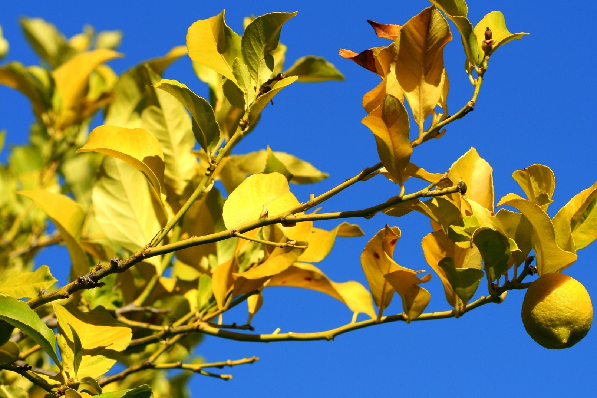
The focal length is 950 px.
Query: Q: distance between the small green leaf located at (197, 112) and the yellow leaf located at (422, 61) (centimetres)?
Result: Straight line: 20.3 cm.
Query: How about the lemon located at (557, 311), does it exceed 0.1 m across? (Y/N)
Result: N
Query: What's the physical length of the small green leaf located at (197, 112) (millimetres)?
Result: 74 mm or so.
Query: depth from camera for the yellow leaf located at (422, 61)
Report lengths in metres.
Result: Estimated at 0.828 m.
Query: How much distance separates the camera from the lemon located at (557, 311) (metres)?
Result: About 0.811 m.
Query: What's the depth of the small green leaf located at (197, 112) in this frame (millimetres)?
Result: I'd say 837 mm.
